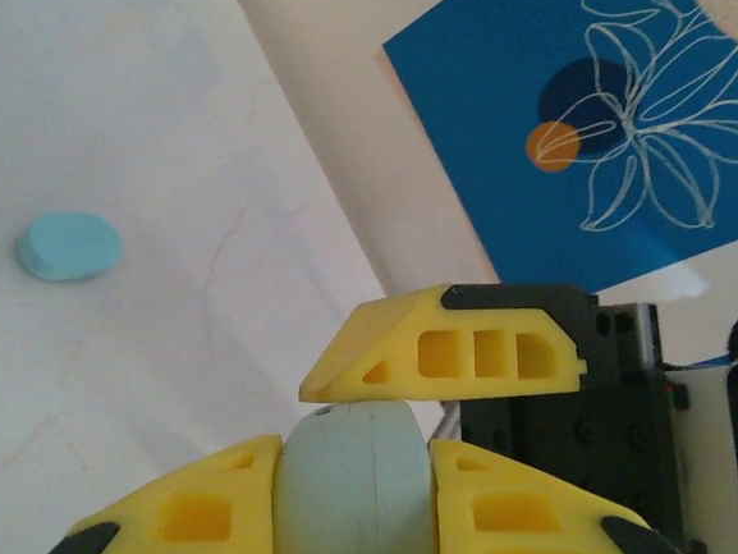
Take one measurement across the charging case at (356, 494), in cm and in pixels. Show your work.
Real span ≈ 2.3 cm
Edge pixels: (275, 494), (431, 494)
Span in pixels = 431 - 275 = 156 px
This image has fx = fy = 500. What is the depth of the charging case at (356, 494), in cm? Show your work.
Distance = focal length × real span / span in pixels = 500 × 2.3 / 156 = 7.4 cm
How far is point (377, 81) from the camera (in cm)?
69.2
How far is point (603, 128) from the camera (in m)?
0.591
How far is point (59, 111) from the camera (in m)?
0.373
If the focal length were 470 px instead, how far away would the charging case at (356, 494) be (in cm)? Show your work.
Distance = focal length × real span / span in pixels = 470 × 2.3 / 156 = 6.9 cm
